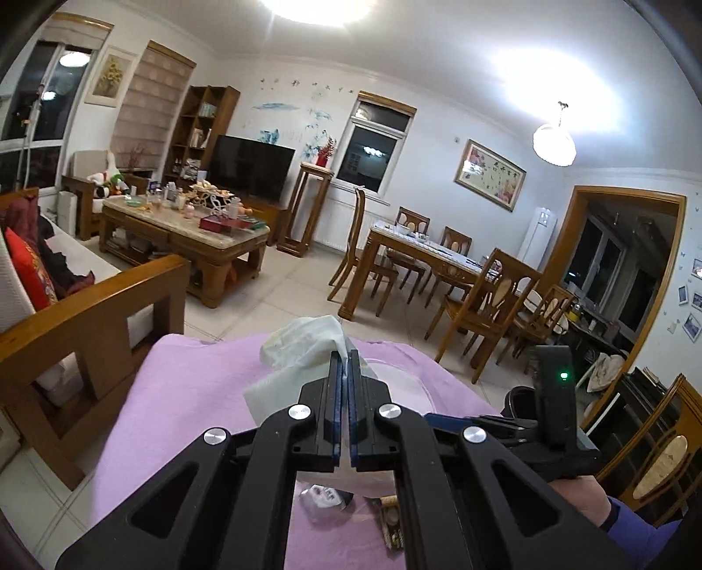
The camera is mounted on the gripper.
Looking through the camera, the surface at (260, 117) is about 3.2 metres away.
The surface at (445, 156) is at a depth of 3.2 metres.
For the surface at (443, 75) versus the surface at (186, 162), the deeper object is the surface at (186, 162).
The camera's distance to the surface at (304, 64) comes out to 2.9 metres.
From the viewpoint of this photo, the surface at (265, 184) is 3.2 metres away.
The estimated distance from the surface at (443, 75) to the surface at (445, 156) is 1.2 metres.
